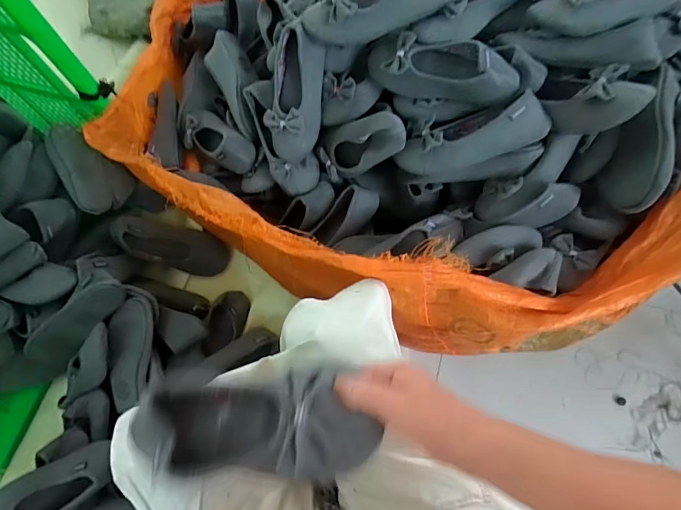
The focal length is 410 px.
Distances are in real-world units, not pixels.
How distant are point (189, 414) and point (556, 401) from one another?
0.784 meters

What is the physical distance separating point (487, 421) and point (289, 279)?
0.491 meters

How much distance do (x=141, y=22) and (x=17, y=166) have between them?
1.628 ft

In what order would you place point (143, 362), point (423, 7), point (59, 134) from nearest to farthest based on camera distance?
point (423, 7)
point (143, 362)
point (59, 134)

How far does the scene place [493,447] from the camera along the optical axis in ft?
0.995

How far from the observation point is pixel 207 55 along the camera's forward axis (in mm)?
852

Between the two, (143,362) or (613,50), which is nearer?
(613,50)

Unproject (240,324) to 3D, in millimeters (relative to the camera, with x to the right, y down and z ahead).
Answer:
(-214, 149, 871)

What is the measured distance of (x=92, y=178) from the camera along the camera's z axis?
2.773 ft

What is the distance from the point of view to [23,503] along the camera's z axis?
647 mm

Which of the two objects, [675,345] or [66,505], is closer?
[66,505]

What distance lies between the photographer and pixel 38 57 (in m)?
0.715

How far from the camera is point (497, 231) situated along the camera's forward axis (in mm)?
679

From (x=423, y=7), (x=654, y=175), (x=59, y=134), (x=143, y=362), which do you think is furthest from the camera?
(x=59, y=134)

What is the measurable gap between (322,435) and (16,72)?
941 millimetres

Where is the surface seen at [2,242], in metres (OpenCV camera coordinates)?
(-0.611, -0.023, 0.733)

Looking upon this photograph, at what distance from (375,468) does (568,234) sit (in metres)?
0.500

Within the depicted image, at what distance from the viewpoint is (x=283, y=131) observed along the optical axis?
0.739 meters

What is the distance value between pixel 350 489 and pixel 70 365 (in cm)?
63.0

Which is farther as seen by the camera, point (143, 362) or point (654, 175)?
point (143, 362)

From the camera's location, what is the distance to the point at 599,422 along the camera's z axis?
830 millimetres

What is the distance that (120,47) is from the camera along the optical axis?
117.9 centimetres

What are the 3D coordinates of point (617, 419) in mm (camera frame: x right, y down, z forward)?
(568, 337, 833)
